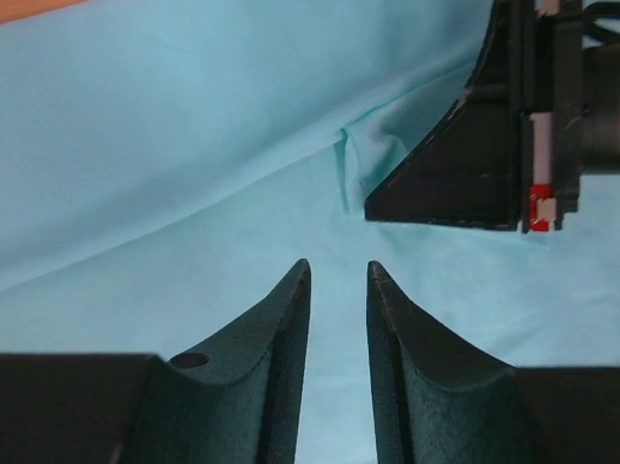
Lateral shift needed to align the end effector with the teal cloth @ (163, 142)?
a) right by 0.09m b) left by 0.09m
b)
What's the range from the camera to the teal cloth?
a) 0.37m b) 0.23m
b)
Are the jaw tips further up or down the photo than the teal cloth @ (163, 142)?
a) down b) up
a)
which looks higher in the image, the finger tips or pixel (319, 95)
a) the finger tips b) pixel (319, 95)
b)
